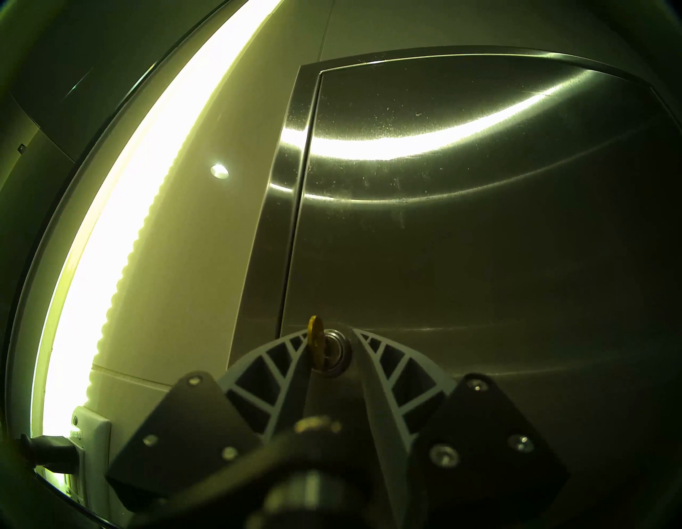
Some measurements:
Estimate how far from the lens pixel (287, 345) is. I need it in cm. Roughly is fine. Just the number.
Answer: 10
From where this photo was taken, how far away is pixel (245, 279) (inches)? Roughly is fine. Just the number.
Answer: 6
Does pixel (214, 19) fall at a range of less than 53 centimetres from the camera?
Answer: Yes
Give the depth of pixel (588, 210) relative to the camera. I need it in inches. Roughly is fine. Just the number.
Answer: 5
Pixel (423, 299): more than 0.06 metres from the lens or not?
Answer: Yes
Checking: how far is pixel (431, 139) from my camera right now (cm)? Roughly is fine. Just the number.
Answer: 17
